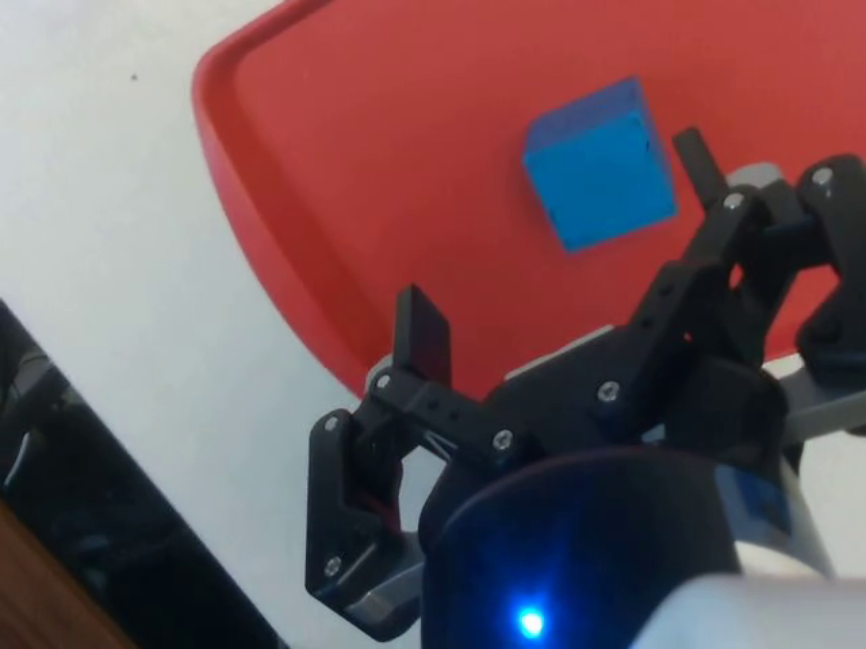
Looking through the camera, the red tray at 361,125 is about 39 cm away.
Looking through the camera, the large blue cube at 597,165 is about 33 cm away.
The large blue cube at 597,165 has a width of 5 cm.
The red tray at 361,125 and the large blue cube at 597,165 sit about 12 cm from each other.
